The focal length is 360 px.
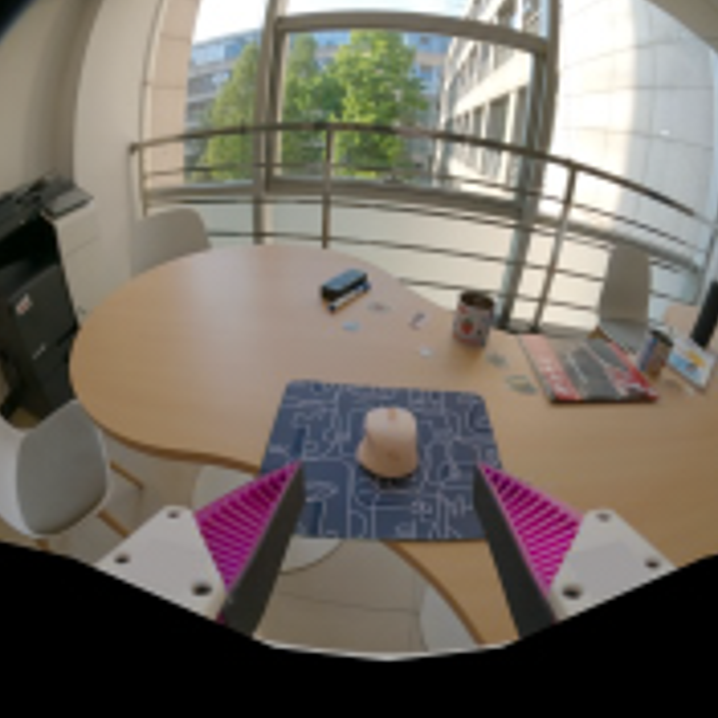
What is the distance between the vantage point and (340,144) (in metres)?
1.628

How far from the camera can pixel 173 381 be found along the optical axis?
53.3cm

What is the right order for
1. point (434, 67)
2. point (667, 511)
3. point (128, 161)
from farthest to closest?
point (128, 161), point (434, 67), point (667, 511)

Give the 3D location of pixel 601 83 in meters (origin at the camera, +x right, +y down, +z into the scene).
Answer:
(1.475, -1.703, 1.278)

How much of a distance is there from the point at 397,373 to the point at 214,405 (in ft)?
0.970

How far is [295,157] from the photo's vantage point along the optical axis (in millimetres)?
1744

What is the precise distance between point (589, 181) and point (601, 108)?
1.986ft

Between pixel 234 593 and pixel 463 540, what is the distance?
340mm

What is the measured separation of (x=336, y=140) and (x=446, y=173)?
2.002 ft

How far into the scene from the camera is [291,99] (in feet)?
5.082

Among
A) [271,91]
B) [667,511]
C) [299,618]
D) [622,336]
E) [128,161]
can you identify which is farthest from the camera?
[128,161]

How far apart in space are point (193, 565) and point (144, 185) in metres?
2.541

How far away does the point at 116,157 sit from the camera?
1.500m

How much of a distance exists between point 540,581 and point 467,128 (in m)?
1.982

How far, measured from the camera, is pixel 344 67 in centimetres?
140.2

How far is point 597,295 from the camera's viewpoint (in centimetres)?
183.9

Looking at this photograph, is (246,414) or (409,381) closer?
(246,414)

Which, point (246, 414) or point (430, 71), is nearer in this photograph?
point (246, 414)

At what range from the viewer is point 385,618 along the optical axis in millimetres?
888

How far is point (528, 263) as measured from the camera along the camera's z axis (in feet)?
5.958

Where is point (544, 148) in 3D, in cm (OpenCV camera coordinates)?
(96.1, -110.1, 145.0)

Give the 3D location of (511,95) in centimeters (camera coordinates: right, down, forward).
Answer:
(78.0, -138.2, 136.4)

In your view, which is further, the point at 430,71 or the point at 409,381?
the point at 430,71
